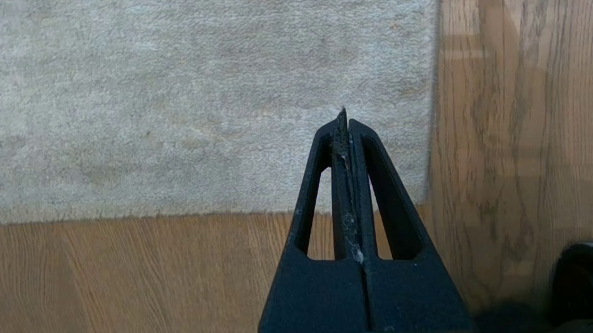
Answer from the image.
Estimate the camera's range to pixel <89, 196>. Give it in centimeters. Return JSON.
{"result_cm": 54.0}

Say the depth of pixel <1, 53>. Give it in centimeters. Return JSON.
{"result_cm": 48.4}

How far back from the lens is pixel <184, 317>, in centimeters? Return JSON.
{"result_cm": 60.7}

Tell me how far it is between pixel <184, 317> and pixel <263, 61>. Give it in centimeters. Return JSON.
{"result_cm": 39.0}

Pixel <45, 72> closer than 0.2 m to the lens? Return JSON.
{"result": false}

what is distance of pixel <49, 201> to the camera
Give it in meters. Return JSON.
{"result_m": 0.549}

